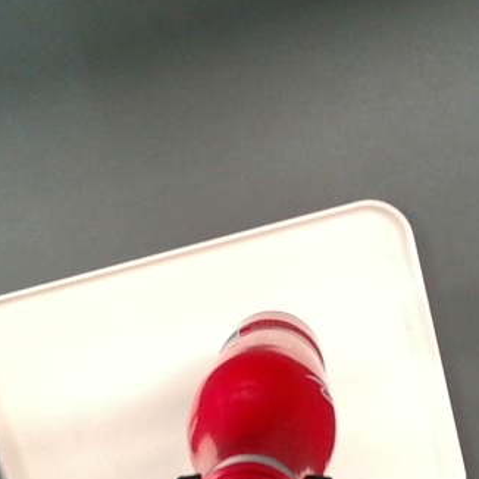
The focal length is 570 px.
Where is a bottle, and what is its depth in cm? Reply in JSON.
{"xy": [262, 423], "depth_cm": 15.5}
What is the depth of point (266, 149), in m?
0.438
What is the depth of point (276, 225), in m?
0.444
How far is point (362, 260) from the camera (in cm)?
44.6
